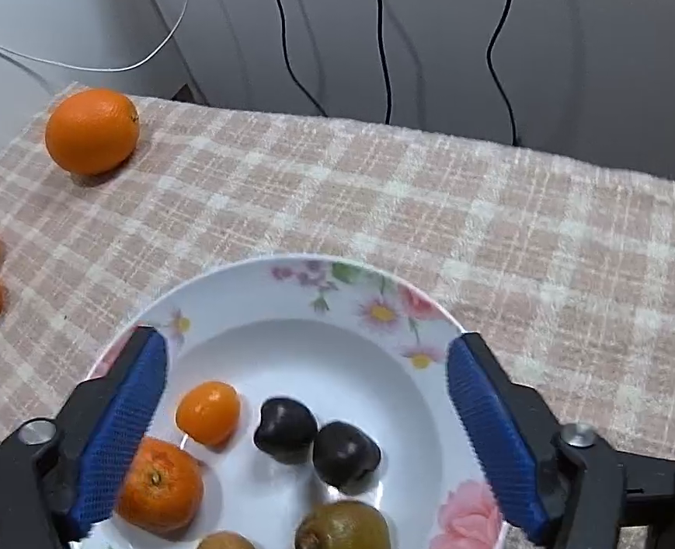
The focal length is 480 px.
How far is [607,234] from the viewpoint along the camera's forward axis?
0.694ft

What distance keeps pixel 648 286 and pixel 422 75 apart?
0.334m

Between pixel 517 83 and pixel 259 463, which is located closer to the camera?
pixel 259 463

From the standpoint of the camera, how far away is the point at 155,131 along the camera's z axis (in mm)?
340

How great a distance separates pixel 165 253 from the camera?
26.9 cm

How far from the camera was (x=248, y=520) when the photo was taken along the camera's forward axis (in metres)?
0.174

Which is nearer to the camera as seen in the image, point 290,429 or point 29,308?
point 290,429

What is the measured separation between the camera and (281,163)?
0.944 feet

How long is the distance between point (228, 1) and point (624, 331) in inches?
19.69

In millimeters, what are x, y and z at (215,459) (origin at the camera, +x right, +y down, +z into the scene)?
(-51, 81, 191)

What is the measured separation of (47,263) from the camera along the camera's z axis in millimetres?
289

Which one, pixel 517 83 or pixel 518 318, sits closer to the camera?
pixel 518 318

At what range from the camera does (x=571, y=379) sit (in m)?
0.181

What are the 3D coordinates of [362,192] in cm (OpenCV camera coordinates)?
(1.4, -4.5, 26.2)

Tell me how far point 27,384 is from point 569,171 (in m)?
0.333

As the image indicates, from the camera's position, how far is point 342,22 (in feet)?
1.416

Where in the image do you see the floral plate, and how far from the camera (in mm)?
[378, 314], 190 mm

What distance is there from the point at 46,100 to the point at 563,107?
0.544 meters
